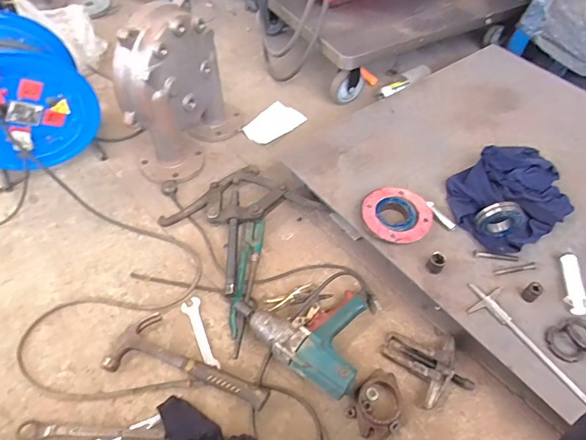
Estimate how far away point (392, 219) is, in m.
0.90
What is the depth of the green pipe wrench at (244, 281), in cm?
90.6
